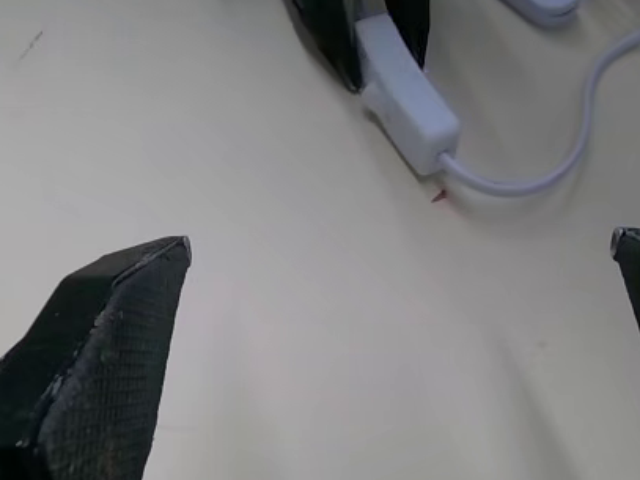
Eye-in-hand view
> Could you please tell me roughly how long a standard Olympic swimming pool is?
A standard Olympic swimming pool is 50 metres long.
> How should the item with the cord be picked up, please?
Gently by its body, without tugging the cord.
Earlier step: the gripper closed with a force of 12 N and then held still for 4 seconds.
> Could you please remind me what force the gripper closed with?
The gripper closed with a force of 12 N.
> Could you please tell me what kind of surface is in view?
It is a plain, pale, off-white surface with a few small marks.
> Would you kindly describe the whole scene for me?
Black gripper fingers reach in from the left and right edges over a pale surface. Near the top, a small white box-like item with a cable attached sits between two dark tips. Part of another pale object shows in the top right corner.
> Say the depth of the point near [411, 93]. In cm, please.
20
